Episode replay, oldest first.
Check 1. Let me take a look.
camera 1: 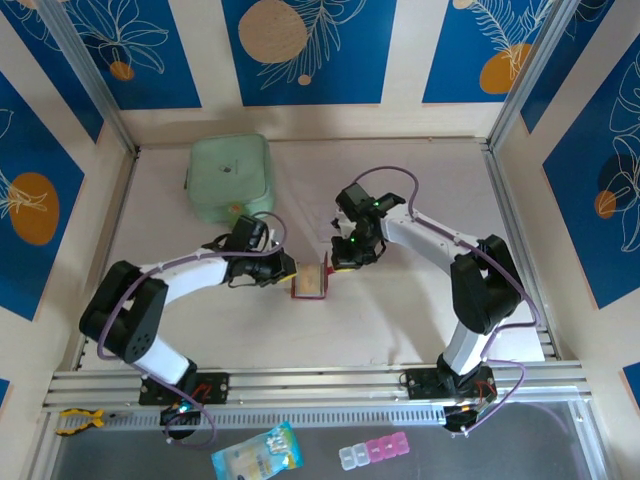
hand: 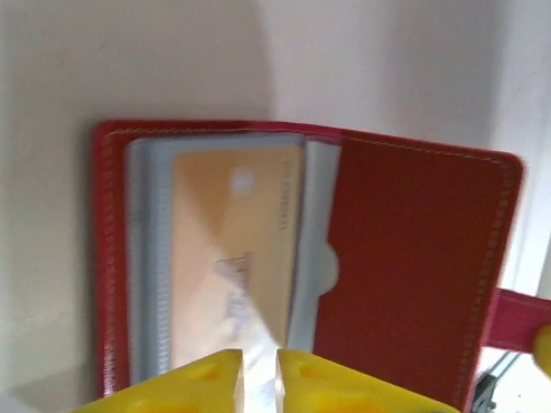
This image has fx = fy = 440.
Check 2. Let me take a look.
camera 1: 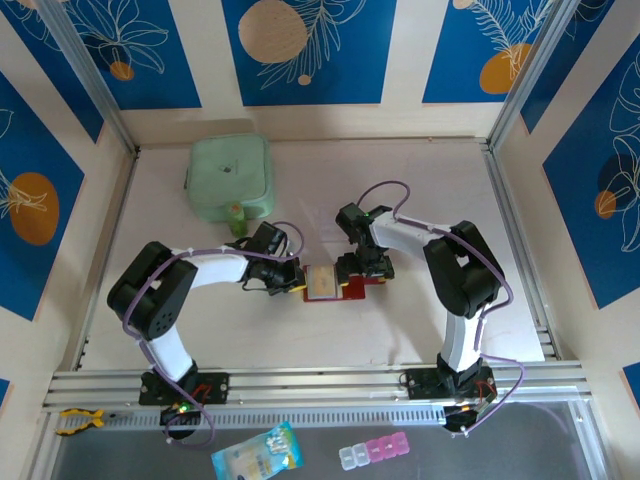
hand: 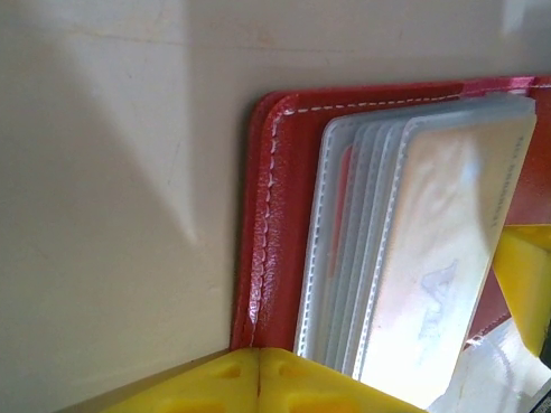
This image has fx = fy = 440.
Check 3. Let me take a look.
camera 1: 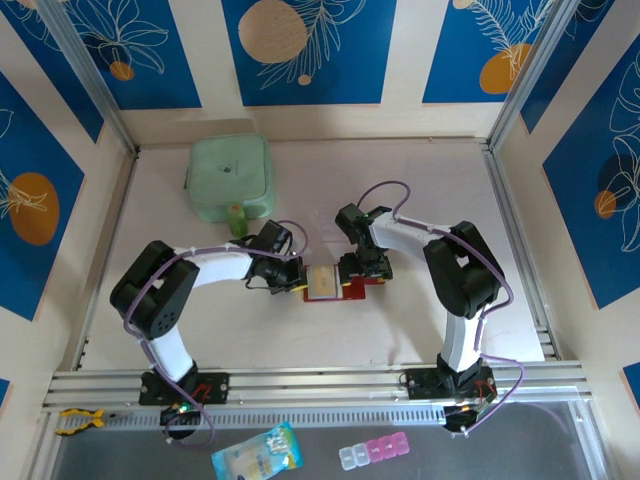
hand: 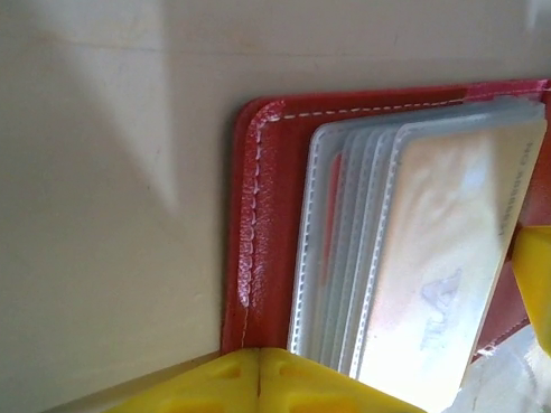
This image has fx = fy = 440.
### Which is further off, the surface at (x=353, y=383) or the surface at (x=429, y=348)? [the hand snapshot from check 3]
the surface at (x=429, y=348)

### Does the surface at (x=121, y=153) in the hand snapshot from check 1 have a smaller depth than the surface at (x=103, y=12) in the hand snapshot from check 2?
no

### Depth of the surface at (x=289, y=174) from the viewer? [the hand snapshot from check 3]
around 77 mm

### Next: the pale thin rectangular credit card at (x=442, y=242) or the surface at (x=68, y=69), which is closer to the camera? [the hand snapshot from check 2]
the surface at (x=68, y=69)

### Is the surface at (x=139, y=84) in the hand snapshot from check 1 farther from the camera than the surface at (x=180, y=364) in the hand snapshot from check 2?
yes

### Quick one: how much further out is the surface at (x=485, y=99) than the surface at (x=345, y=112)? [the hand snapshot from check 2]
around 26 mm

